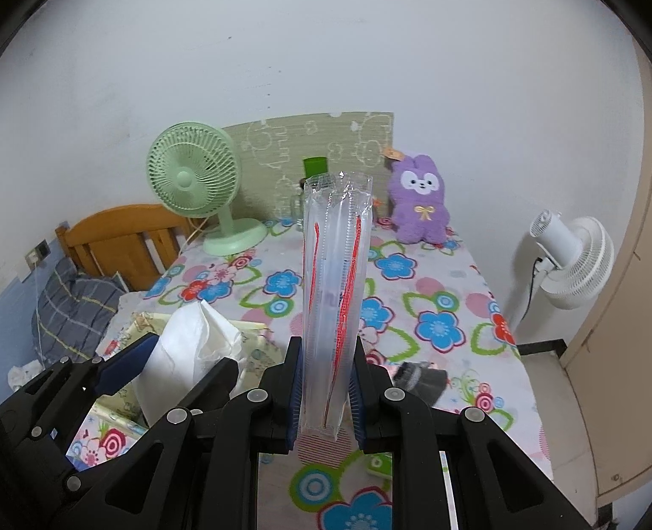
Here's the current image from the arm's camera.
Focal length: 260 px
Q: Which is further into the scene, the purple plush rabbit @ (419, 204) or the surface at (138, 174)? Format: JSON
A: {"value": "surface at (138, 174)"}
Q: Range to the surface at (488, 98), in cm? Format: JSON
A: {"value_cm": 46.9}
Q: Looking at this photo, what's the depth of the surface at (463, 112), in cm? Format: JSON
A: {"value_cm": 50.8}
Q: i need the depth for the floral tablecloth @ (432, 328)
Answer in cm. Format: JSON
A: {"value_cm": 36.1}
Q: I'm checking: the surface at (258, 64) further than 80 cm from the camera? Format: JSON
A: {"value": false}
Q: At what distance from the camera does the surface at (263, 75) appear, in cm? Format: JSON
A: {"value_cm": 50.8}
